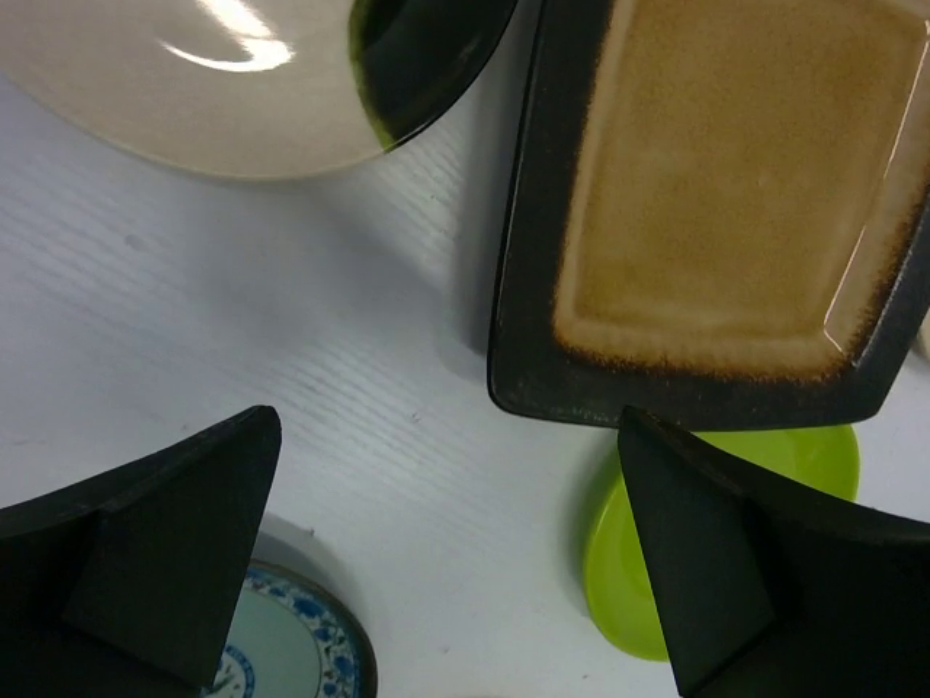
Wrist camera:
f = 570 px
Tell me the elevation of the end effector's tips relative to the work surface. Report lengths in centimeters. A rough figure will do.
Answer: 5
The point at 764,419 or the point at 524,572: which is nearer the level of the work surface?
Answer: point at 524,572
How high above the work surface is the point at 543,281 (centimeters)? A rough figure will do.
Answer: 2
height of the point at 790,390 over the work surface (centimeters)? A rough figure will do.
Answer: 2
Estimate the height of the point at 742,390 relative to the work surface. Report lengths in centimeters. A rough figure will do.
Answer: 2
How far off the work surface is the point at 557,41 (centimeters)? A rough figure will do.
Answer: 2
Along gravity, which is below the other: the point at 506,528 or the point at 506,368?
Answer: point at 506,528
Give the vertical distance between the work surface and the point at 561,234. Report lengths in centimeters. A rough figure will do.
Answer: 2
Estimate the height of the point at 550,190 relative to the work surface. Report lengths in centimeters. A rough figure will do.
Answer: 2
